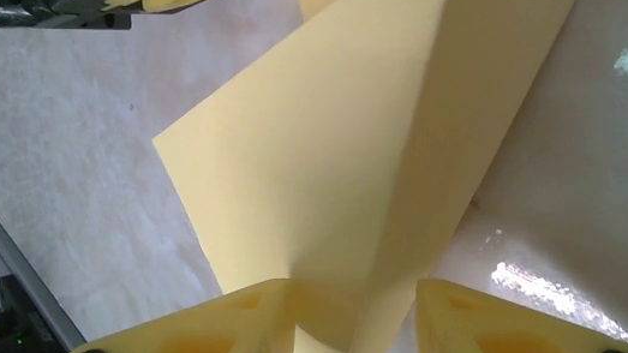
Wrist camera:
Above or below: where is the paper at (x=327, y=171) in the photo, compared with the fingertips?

Above

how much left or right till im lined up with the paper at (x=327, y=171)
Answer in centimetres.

Left: 0.5 cm

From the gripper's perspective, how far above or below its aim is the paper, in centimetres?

Up: 2.6 cm

